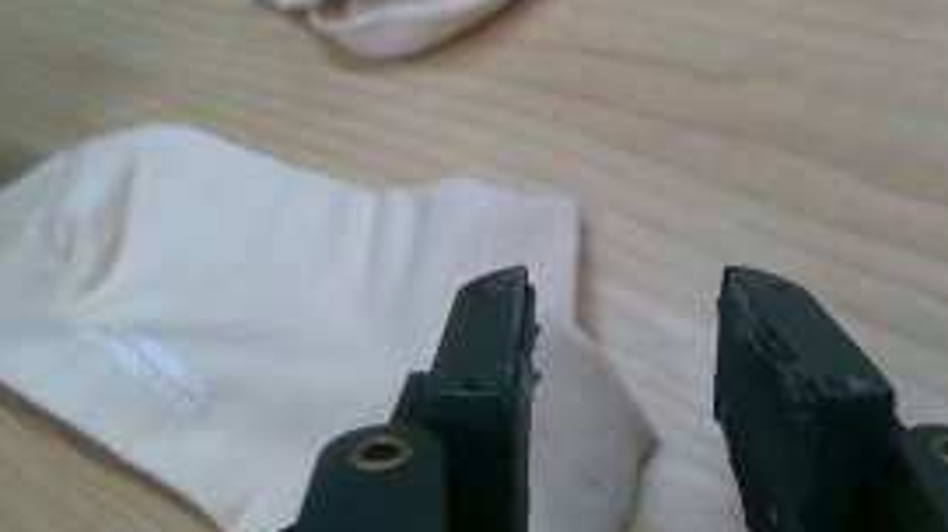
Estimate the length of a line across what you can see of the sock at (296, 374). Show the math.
True size ~ 8.1 cm
Edges: (207, 512), (419, 187)
Size in pixels = sqrt((419 - 207)**2 + (512 - 187)**2) = 388 px
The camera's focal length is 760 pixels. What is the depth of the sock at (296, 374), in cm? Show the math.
Distance from the camera = focal length * true size / size in pixels = 760 * 8.1 / 388 = 15.9 cm
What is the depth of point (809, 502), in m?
0.07
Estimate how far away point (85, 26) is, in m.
0.25
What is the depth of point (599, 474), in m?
0.12
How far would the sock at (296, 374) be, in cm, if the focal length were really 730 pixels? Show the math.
Distance from the camera = focal length * true size / size in pixels = 730 * 8.1 / 388 = 15.2 cm
